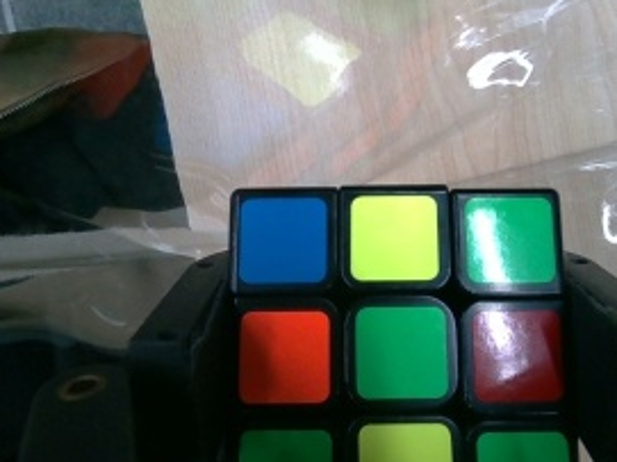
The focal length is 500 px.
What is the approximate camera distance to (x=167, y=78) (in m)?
0.221

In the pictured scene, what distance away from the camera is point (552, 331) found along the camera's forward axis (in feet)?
0.258

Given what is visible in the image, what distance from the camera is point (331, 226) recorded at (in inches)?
3.38

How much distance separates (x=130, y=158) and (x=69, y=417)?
0.265 metres

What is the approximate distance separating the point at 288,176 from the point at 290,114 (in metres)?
0.025

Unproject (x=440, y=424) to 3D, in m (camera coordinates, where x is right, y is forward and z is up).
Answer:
(0.021, 0.075, -0.030)

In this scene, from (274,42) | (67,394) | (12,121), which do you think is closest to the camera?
(67,394)

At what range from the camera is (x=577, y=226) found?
181mm

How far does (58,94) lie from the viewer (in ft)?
1.036

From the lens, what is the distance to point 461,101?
0.190 m

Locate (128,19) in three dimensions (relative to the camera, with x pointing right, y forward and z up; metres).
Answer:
(-0.350, 1.008, 0.415)

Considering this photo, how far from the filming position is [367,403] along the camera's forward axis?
77 millimetres

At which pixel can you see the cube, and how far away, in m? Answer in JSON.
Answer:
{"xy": [399, 349], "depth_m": 0.079}

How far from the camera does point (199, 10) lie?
216 millimetres

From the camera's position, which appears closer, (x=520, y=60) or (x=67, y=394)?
(x=67, y=394)

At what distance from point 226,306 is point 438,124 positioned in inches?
5.45

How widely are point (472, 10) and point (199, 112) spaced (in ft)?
0.389
